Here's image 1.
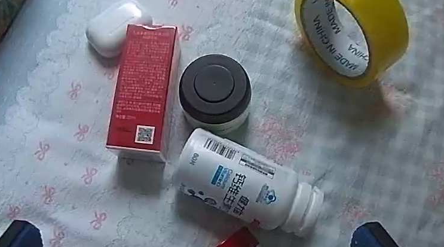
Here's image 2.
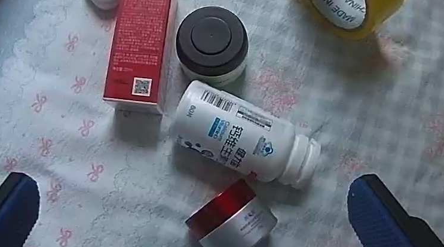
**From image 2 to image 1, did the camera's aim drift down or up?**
up

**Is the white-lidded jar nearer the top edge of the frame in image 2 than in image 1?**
yes

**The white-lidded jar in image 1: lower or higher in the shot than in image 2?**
lower

